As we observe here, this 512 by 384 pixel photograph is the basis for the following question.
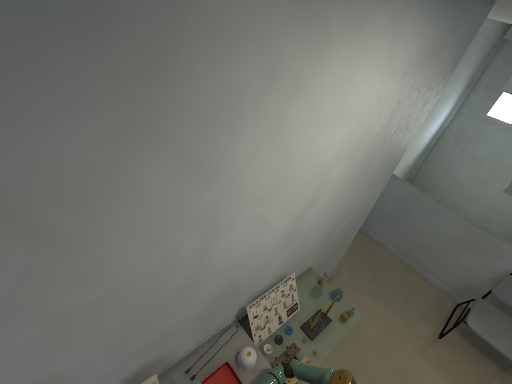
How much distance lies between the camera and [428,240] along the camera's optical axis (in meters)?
3.139

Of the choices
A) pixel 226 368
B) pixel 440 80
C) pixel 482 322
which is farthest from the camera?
pixel 482 322

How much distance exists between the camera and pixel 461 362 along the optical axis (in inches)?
100.94

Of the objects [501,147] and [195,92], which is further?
[501,147]

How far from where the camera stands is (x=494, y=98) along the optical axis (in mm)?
6842

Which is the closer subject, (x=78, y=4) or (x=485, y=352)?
(x=78, y=4)

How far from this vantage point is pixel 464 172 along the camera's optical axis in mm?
7803

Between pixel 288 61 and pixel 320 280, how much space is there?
5.697 ft

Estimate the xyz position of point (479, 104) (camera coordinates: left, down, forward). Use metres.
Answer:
(-5.858, -2.293, 7.095)

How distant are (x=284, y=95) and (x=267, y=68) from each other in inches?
4.77

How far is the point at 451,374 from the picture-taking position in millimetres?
2461

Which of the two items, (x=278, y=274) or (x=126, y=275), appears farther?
(x=278, y=274)

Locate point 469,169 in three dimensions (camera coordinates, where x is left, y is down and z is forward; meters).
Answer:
(-6.066, -0.639, 7.692)

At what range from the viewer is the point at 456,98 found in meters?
6.915

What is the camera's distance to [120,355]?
1.048 meters

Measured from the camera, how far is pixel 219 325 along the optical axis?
1.596 meters

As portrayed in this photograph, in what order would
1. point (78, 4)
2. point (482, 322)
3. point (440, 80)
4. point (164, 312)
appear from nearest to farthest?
point (78, 4) → point (164, 312) → point (440, 80) → point (482, 322)

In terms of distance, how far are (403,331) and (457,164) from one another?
23.368 ft

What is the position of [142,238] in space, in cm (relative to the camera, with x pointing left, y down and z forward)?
(31.7, 13.0, 75.7)

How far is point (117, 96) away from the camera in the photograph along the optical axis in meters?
0.500

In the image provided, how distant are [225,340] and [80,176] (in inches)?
55.91

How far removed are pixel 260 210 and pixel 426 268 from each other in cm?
307.6

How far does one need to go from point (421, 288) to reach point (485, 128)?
20.968 feet
